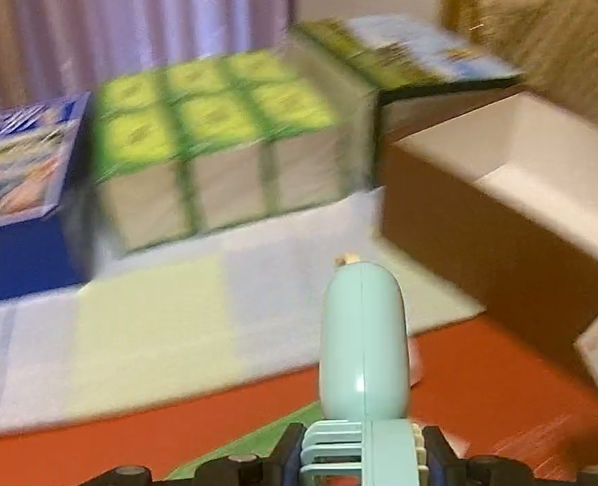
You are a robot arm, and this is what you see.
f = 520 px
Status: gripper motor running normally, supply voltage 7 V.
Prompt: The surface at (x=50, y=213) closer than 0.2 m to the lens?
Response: No.

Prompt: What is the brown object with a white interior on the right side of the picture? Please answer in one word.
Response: Box

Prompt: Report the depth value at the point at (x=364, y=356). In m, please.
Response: Approx. 0.149 m.

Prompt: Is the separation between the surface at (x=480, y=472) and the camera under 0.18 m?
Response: Yes.

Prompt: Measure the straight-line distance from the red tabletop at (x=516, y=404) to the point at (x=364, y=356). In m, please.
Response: Approx. 0.265 m.

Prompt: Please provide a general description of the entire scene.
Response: Several boxes and a wrapped pack of green and white packages stand on a pale checked cloth over a red surface, with a light purple curtain behind them. A brown box with a white interior lies open on the right. A mint-green gripper part extends into the view from the bottom, and the image is somewhat blurred.

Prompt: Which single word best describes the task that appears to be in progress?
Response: Manipulation

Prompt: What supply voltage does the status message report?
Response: 7 V

